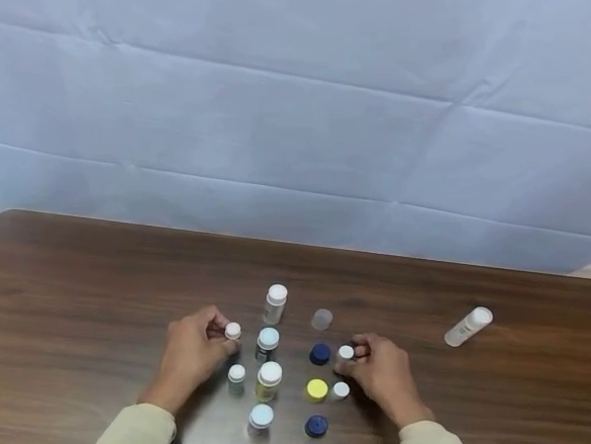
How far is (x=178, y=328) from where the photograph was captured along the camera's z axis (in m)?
0.551

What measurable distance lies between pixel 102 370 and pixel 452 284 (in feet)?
1.727

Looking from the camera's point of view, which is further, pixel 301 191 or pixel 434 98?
pixel 301 191

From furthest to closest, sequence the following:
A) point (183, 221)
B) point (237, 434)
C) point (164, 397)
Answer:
point (183, 221) → point (237, 434) → point (164, 397)

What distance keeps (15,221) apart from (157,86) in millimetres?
426

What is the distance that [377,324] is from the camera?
2.271 ft

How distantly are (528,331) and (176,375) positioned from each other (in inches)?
20.23

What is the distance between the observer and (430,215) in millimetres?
679

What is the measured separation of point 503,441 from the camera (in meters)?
0.598

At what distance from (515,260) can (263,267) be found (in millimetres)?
398

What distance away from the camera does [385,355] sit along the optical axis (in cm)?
56.8

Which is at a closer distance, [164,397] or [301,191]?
[164,397]

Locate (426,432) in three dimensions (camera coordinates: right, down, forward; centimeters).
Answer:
(13.5, 24.0, 48.3)

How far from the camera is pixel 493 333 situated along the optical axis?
0.701 m

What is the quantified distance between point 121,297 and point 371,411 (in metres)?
0.392

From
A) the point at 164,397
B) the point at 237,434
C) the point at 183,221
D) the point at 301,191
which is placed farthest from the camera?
the point at 183,221

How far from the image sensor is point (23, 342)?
2.066ft

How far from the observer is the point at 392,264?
766 mm

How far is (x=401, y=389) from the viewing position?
1.732ft

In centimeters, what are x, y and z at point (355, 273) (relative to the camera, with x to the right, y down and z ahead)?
(9.3, 8.9, 75.2)

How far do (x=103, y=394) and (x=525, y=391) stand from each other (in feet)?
1.840

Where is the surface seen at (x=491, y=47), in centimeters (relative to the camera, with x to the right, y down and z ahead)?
(17.3, -17.0, 44.3)

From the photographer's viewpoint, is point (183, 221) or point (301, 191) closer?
point (301, 191)
